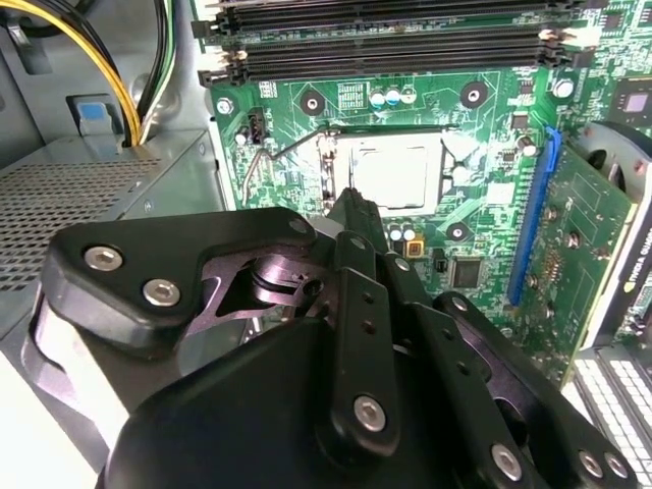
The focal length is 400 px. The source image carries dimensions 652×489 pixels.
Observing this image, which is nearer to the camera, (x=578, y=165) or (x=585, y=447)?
(x=585, y=447)

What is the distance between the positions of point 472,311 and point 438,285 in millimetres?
132

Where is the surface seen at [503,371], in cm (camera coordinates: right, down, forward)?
(4.5, 3.3, 10.1)

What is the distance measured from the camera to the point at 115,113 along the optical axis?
0.217 metres

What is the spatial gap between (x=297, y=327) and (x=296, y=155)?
14.0 cm

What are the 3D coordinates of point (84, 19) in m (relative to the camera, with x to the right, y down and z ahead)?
(-0.090, -0.083, 0.149)

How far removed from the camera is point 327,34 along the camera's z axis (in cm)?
17.6

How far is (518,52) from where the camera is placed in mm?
169

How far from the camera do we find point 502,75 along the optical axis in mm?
180

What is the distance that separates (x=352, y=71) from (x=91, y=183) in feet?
0.403

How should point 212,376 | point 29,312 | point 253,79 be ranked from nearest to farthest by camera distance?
point 212,376, point 29,312, point 253,79

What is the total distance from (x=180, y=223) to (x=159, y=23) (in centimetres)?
13.1

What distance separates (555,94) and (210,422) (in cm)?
19.5

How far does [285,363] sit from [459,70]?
158 millimetres

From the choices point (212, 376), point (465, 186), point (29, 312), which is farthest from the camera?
point (465, 186)

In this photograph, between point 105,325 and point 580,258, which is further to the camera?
point 580,258

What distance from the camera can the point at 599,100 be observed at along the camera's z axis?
0.593ft

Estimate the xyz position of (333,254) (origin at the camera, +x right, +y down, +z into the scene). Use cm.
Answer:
(0.2, 0.4, 11.9)

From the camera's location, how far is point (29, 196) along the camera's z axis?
16.2 cm

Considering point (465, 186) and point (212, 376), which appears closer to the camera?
point (212, 376)

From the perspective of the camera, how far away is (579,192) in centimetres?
16.4

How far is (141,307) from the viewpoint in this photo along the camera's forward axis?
0.068 metres

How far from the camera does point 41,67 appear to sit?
20.6 centimetres
